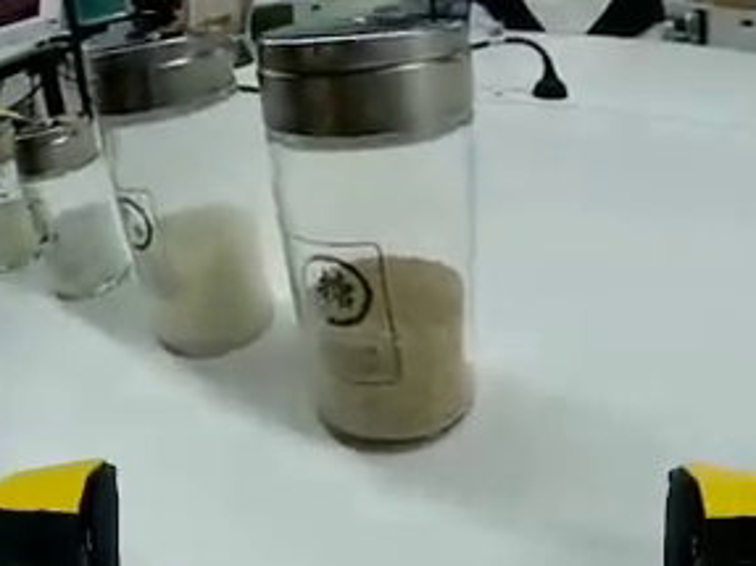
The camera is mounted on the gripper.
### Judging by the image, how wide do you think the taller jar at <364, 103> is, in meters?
The taller jar at <364, 103>: about 0.048 m.

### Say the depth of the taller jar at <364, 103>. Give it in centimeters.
Maybe 11.7 cm.

